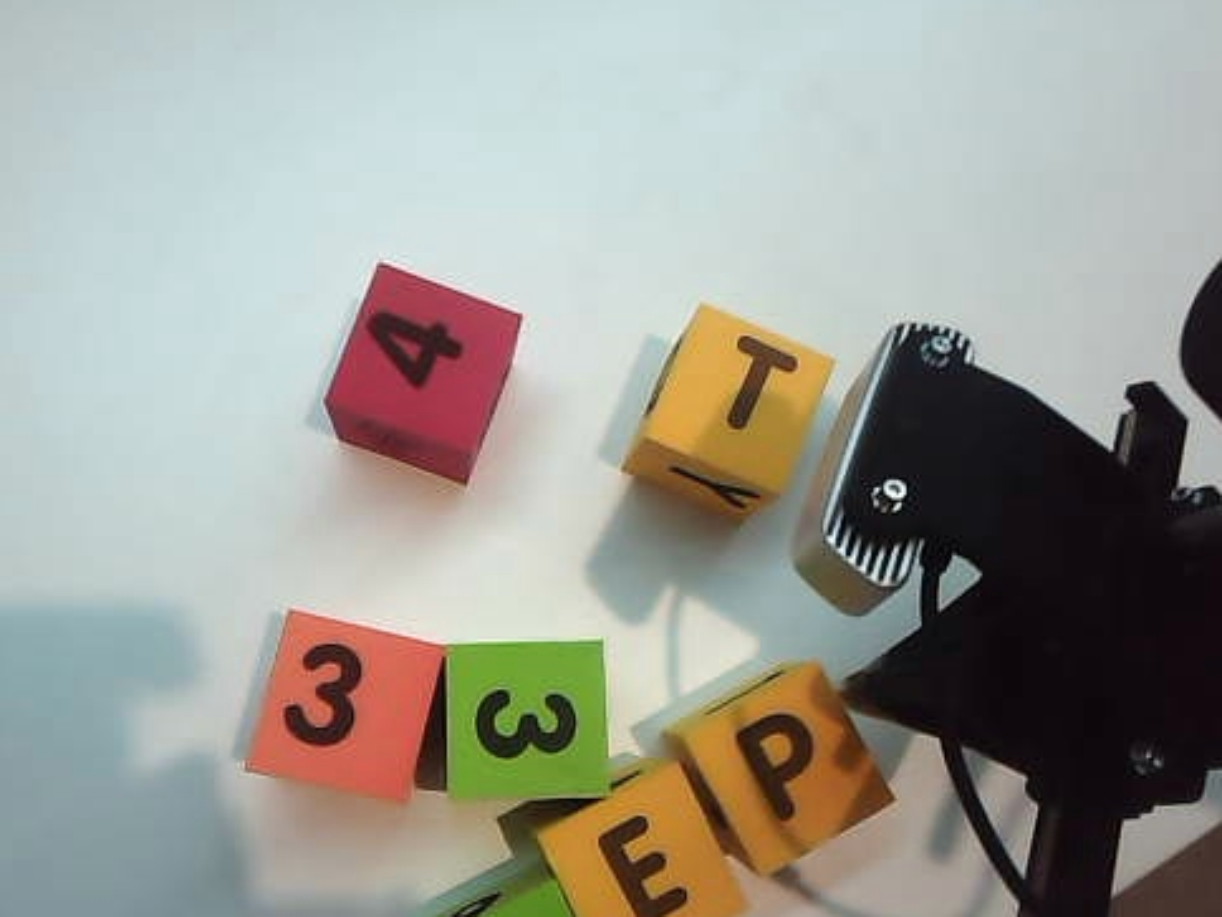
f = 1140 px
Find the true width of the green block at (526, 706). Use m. Approx. 0.049 m.
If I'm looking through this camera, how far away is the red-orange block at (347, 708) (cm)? Approx. 35.4 cm.
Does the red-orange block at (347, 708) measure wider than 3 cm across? Yes.
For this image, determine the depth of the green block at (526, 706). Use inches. Approx. 14.2 in.
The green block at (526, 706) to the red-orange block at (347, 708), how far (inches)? Approx. 2.2 in.
